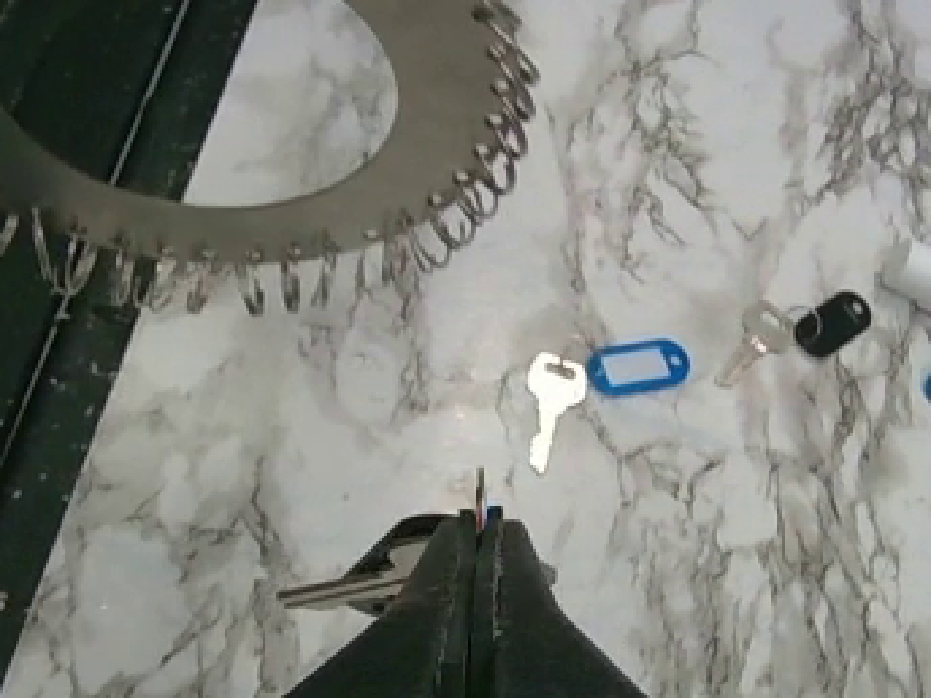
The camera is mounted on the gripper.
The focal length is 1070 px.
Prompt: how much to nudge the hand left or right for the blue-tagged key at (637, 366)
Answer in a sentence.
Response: The arm's lateral step to align the jaws with the blue-tagged key at (637, 366) is 56 mm to the right.

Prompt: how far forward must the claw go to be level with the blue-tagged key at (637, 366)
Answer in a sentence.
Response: The along-axis distance from the fingertips to the blue-tagged key at (637, 366) works out to 229 mm.

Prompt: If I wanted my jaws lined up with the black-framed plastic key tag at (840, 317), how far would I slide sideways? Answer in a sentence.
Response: The off-center distance of the black-framed plastic key tag at (840, 317) from the gripper centerline is 156 mm to the right.

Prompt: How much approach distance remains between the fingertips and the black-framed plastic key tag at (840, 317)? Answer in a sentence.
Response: The black-framed plastic key tag at (840, 317) lies ahead of the gripper tips, along the gripper axis, by 272 mm.

